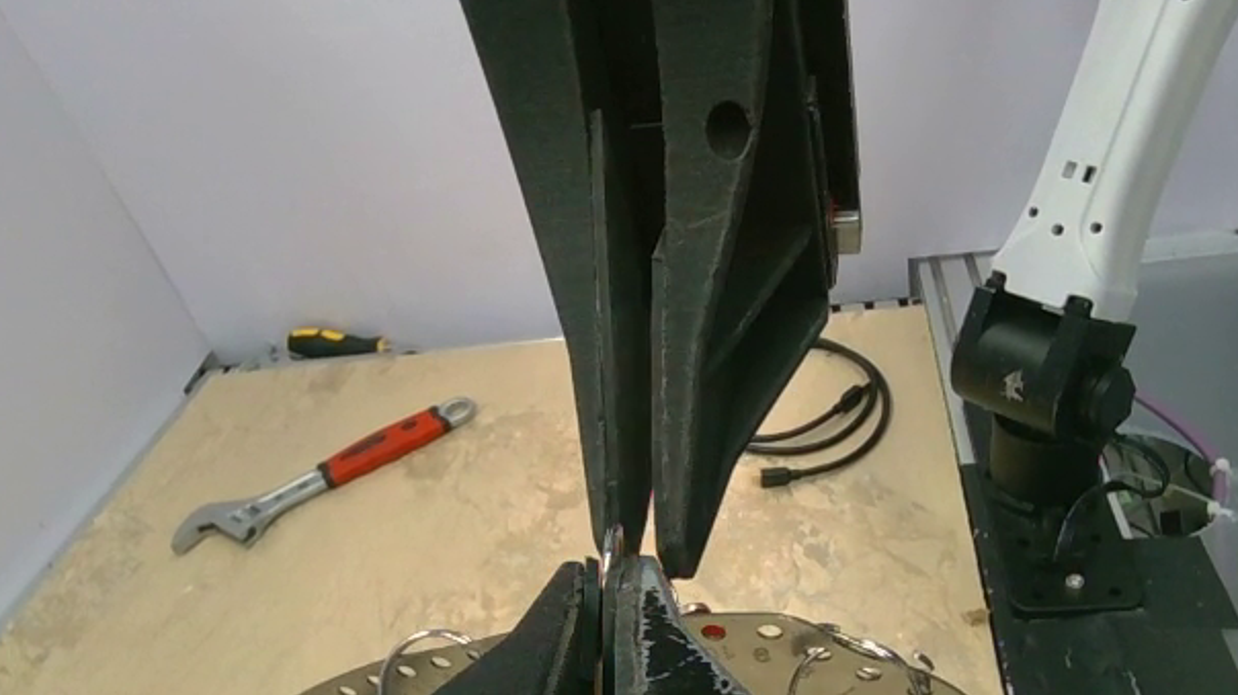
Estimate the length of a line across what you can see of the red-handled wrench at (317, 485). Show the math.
Real size ≈ 25.0 cm
Edges: (173, 548), (468, 420)
Size in pixels = √((468 − 173)² + (548 − 420)²) = 322 px
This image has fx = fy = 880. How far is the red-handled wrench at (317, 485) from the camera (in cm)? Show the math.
Distance from the camera = focal length × real size ÷ size in pixels = 880 × 25.0 ÷ 322 = 68.3 cm
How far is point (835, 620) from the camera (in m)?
0.52
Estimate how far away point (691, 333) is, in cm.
15.6
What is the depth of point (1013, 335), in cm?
46.4
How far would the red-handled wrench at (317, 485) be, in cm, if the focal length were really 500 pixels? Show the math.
Distance from the camera = focal length × real size ÷ size in pixels = 500 × 25.0 ÷ 322 = 38.8 cm
